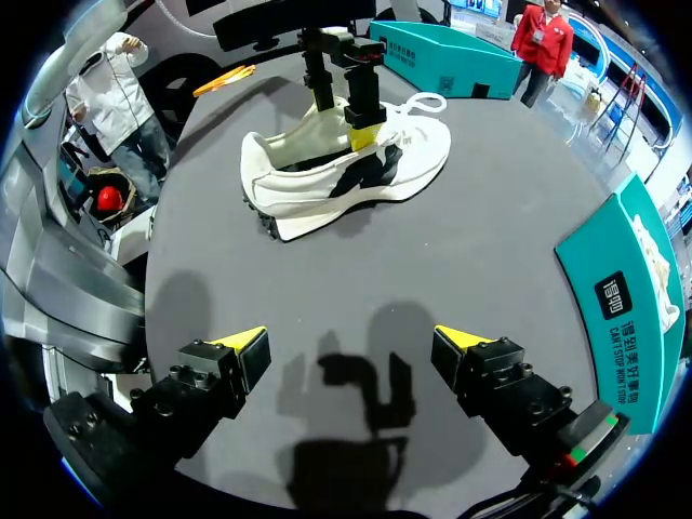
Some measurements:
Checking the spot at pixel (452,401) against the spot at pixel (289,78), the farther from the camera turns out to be the spot at pixel (289,78).
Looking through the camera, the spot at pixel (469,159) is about 12.5 inches away.
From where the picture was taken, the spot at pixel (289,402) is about 7.6 inches away.
